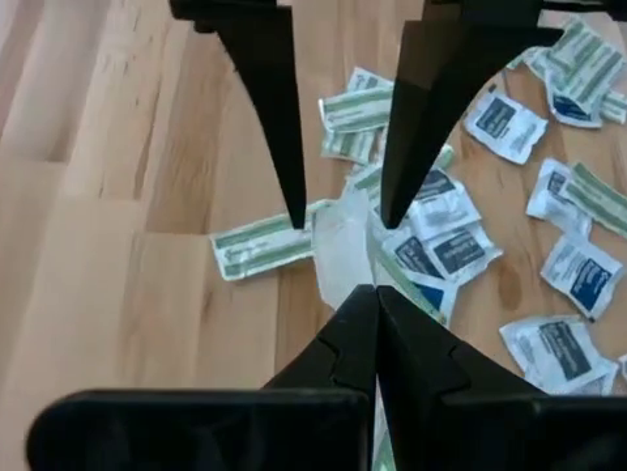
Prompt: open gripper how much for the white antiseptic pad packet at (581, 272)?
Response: 4.9cm

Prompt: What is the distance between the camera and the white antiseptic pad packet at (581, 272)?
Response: 29.3cm

